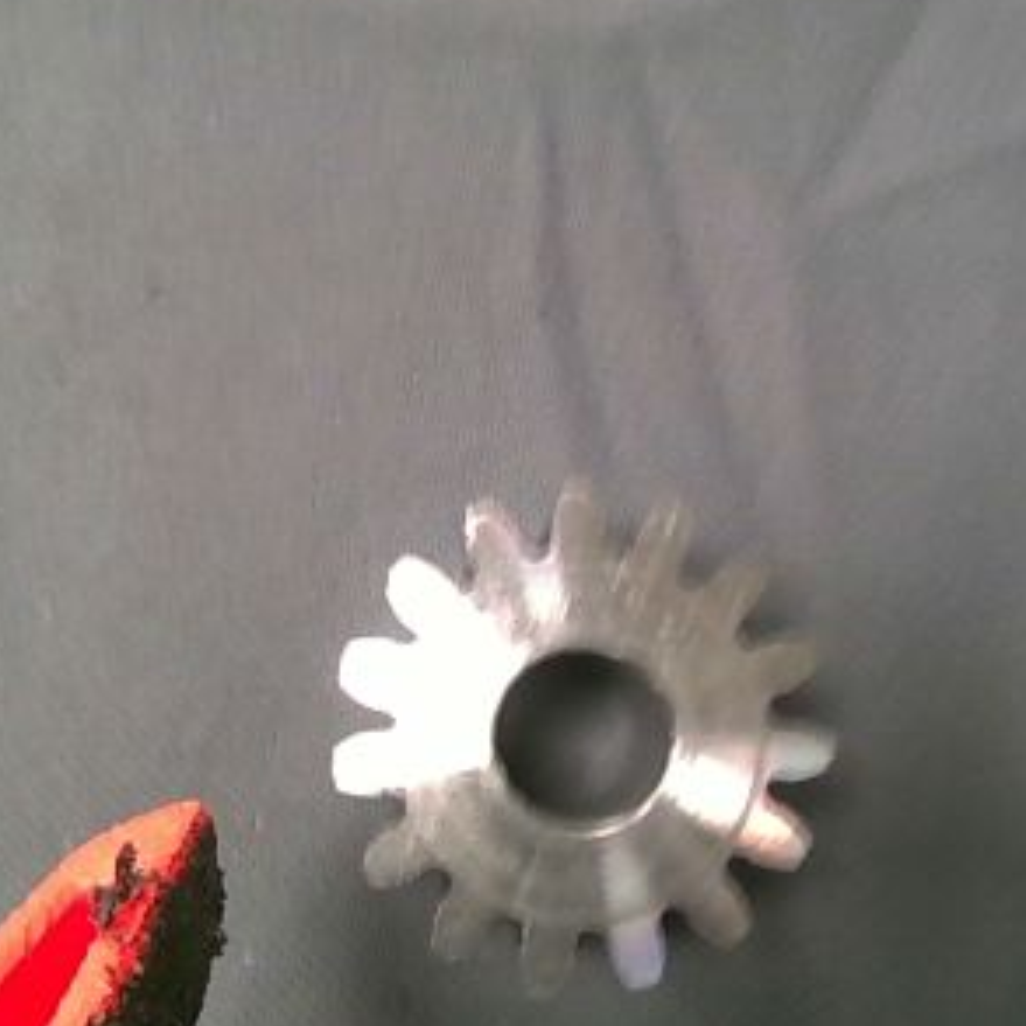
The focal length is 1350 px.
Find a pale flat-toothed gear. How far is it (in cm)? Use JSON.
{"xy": [572, 877], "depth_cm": 11.8}
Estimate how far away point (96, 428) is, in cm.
13.8
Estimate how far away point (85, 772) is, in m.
0.131
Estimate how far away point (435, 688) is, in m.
0.122
